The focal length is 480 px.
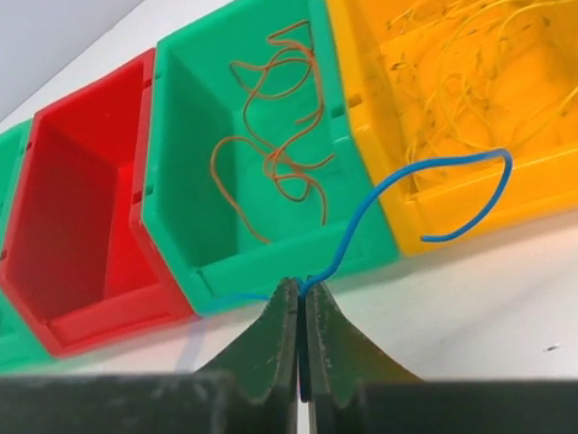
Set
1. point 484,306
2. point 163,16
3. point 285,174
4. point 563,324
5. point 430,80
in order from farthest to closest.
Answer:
1. point 163,16
2. point 285,174
3. point 430,80
4. point 484,306
5. point 563,324

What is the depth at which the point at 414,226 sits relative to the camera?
0.221 metres

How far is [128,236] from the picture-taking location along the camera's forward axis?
1.233ft

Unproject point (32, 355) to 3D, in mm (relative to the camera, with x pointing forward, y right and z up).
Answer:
(323, -171, -93)

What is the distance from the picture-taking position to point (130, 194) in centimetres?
39.8

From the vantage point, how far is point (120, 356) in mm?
330

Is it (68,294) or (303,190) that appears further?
(68,294)

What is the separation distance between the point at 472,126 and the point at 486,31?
0.069 metres

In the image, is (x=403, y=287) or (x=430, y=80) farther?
(x=430, y=80)

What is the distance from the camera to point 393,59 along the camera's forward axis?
31.4cm

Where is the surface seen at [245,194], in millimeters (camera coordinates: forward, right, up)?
(331, -29, 15)

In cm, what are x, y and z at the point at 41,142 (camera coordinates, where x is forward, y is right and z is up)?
(35.9, -18.1, 5.4)

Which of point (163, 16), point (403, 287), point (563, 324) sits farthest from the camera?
point (163, 16)

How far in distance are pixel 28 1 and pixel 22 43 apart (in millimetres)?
48

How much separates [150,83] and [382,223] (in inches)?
7.21

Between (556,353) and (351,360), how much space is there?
162mm

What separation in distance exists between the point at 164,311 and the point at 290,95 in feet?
0.571

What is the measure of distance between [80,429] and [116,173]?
0.408 m

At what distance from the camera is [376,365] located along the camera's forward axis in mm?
81

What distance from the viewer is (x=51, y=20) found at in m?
0.530

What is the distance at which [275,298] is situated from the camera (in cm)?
12.4

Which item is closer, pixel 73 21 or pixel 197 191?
pixel 197 191

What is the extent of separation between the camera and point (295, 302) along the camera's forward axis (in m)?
0.120
